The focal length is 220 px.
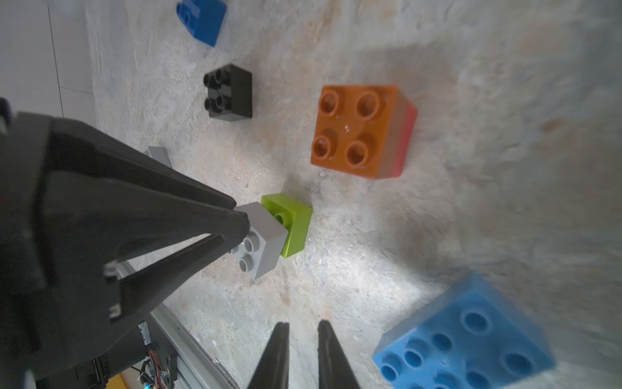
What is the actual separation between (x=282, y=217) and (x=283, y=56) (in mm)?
106

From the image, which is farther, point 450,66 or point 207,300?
point 207,300

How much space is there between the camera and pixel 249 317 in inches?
8.50

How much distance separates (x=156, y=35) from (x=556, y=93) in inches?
14.21

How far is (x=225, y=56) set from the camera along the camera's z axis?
7.61 inches

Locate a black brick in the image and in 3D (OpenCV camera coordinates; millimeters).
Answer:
[229,91], at (-55, -80, 165)

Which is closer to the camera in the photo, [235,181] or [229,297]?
[235,181]

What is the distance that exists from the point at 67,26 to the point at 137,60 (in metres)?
0.326

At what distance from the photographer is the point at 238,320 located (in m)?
0.229

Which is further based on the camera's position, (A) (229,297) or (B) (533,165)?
(A) (229,297)

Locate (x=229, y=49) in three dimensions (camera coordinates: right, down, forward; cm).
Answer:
(-6.3, -12.5, 18.9)

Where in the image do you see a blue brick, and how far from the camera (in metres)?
(202, 20), 0.182 metres

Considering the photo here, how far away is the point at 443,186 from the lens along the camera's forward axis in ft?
0.346

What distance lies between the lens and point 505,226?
0.307 feet

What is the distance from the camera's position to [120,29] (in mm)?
332

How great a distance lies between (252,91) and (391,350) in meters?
0.189

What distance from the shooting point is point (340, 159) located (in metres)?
0.094

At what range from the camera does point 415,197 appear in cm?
11.4

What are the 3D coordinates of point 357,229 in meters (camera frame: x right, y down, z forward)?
(0.035, 0.014, 0.135)
